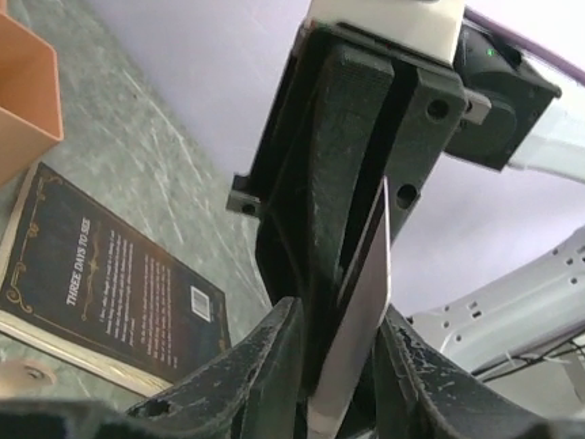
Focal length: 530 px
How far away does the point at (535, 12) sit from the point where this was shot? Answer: Looks like 23.8 inches.
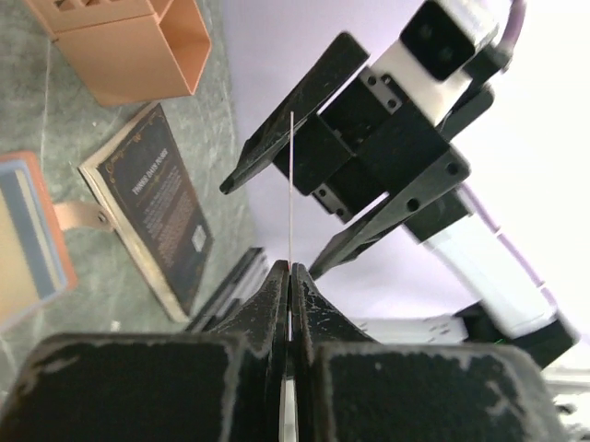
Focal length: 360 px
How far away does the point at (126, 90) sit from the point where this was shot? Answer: Looks like 12.0 inches.
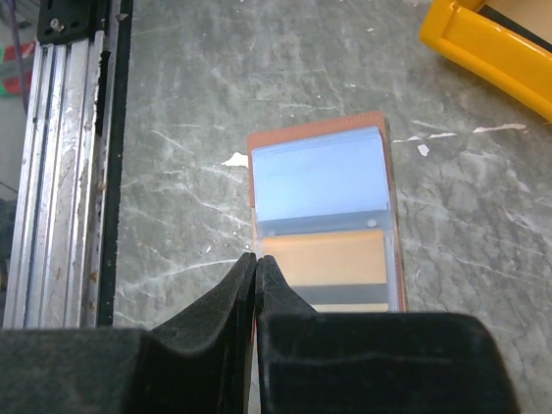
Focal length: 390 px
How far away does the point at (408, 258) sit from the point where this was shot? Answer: Looks like 10.2 inches.
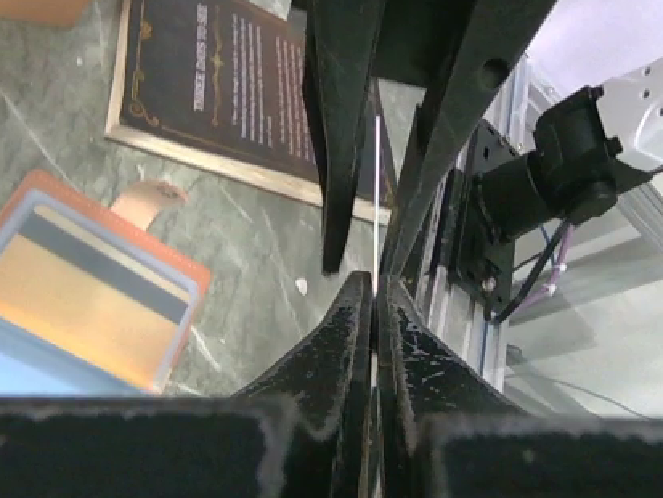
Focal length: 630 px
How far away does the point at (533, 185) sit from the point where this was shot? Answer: Looks like 19.8 inches.
